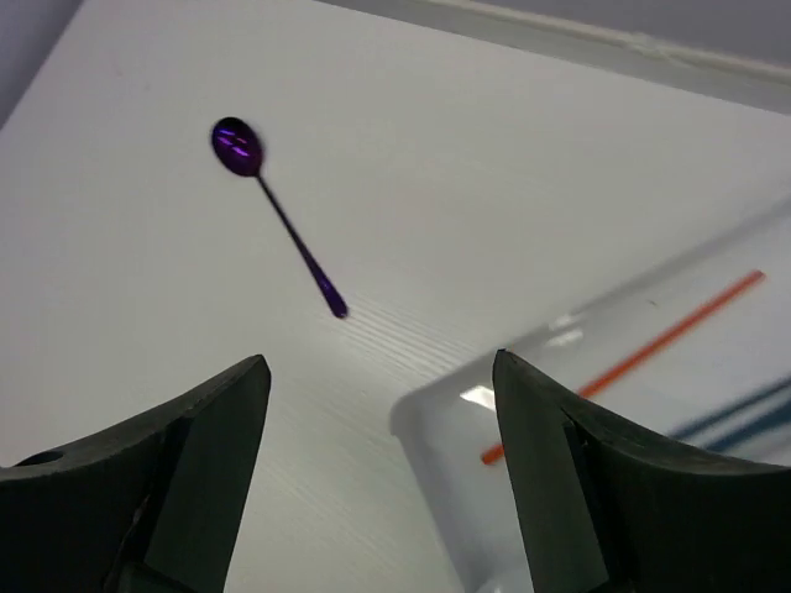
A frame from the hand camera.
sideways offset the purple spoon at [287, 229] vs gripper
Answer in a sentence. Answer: The side-to-side move that centers the gripper on the purple spoon at [287, 229] is 8.1 cm left.
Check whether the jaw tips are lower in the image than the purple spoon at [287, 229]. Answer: Yes.
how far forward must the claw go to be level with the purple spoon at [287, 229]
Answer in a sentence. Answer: The axial distance from the jaws to the purple spoon at [287, 229] is 21.0 cm.
